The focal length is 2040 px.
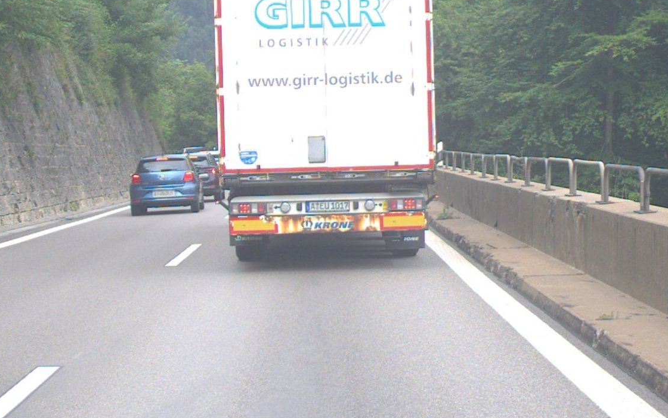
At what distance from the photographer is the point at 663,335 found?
1483 cm

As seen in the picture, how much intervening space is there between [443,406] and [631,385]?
4.79 feet

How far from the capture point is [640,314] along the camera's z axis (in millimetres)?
16203

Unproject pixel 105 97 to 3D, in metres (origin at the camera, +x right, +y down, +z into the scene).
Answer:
(-7.62, -3.69, 68.05)

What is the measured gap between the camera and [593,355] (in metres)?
14.5

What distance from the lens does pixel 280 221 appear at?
23479mm

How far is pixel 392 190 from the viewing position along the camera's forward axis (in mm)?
24695

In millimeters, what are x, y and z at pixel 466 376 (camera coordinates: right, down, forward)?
(868, 1085, 13384)

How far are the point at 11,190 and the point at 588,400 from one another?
31452 millimetres

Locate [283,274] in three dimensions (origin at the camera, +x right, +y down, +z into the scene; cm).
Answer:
(-59, 75, 2364)

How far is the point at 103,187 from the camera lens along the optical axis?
2322 inches

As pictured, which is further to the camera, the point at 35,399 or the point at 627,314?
the point at 627,314

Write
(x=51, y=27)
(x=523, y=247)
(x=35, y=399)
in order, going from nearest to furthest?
1. (x=35, y=399)
2. (x=523, y=247)
3. (x=51, y=27)

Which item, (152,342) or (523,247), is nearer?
(152,342)

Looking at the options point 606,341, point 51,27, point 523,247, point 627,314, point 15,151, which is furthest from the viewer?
point 51,27

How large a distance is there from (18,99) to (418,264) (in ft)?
80.3

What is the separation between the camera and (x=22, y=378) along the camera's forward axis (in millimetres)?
13386

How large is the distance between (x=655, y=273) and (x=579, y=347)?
249 cm

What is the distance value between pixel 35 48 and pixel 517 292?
116ft

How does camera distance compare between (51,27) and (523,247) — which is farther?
(51,27)

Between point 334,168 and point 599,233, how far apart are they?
355 cm

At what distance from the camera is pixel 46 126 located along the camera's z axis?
51112 millimetres

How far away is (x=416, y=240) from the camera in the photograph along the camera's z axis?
1006 inches
